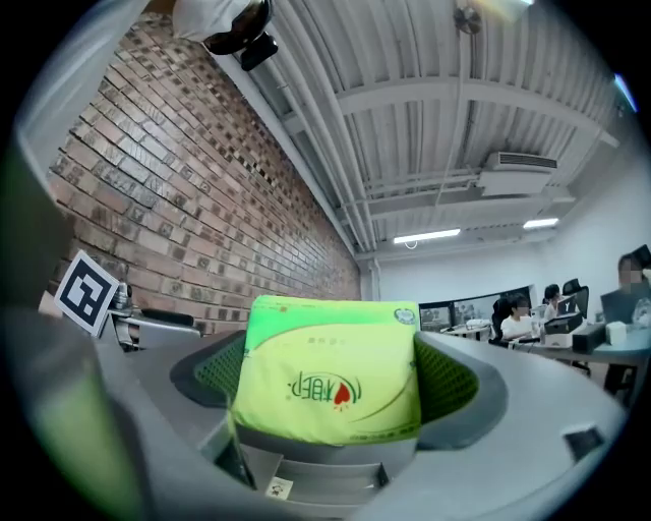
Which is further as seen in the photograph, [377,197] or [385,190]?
[377,197]

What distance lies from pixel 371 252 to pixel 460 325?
2449 millimetres

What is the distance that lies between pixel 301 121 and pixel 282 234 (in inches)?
37.10

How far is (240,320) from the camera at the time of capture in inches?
24.99

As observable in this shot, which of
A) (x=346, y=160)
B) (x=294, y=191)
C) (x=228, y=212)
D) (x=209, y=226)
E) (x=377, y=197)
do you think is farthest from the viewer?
(x=377, y=197)

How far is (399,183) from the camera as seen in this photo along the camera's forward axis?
1.809 m

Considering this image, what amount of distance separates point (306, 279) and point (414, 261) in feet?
9.790

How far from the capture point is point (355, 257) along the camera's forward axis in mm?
3374

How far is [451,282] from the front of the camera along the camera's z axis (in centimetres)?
279.0

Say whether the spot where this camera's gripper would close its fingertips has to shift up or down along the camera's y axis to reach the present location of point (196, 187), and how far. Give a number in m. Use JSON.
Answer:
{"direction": "up", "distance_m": 0.343}

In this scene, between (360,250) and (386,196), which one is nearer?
(386,196)

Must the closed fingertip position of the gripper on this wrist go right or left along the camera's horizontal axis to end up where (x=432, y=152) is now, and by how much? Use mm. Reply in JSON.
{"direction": "right", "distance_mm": 1288}

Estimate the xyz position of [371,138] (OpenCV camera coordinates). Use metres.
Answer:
(0.516, -1.370, 1.459)

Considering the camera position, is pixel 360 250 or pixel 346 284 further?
pixel 360 250

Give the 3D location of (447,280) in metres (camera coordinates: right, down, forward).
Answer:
(2.638, 0.484, 2.842)

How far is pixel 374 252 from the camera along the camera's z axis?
10.645 feet

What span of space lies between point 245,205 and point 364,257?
2864 mm

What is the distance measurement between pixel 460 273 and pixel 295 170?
3724mm

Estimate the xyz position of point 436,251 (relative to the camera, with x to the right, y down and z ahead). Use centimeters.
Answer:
(225.9, -13.3, 275.0)

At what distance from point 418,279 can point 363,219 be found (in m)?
1.977

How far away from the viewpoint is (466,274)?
105.26 inches

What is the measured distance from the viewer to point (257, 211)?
82.6cm

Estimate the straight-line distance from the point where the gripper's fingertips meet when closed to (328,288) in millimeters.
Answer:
1623

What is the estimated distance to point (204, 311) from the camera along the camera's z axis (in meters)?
0.485

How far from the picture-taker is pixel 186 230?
45.0cm

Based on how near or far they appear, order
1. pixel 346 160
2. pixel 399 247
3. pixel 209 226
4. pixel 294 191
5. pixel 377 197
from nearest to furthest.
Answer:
pixel 209 226
pixel 294 191
pixel 346 160
pixel 377 197
pixel 399 247

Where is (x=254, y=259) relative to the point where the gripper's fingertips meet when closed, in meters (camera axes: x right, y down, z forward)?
(-0.377, -0.044, 0.667)
